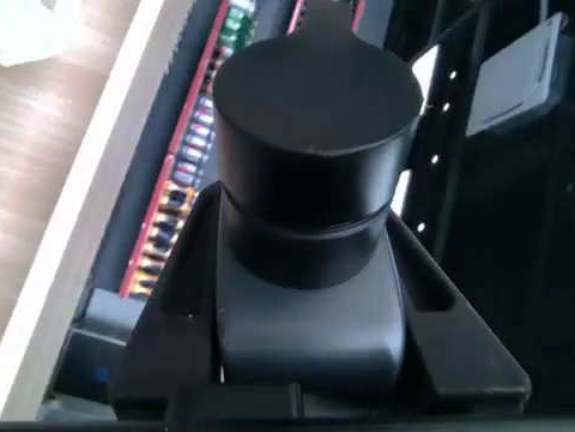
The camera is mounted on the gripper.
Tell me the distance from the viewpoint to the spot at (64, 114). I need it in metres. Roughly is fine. 0.57
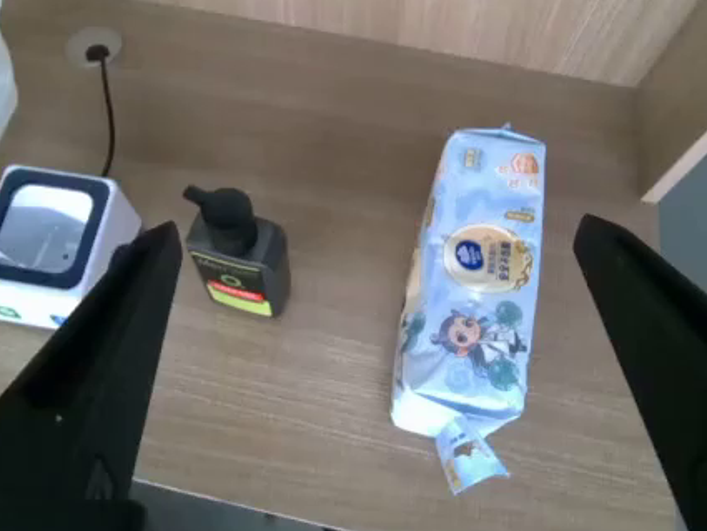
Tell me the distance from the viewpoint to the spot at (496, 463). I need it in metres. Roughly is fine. 0.38
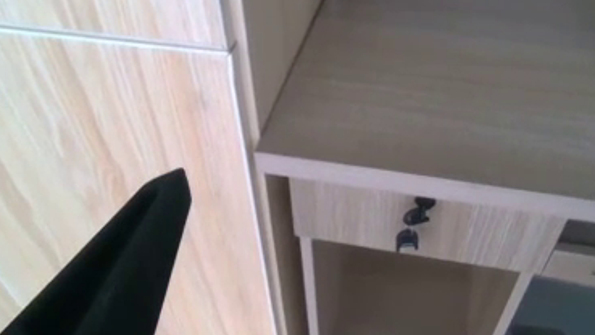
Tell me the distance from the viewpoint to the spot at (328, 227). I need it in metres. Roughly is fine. 0.61
